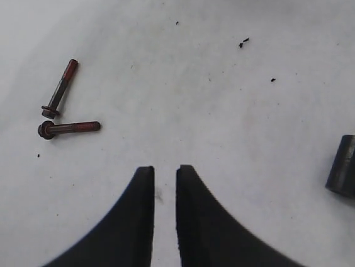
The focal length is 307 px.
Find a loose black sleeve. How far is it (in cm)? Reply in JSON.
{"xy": [344, 166], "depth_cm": 18.1}
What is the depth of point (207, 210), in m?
0.083
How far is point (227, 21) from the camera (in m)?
0.276
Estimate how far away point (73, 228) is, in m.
0.277
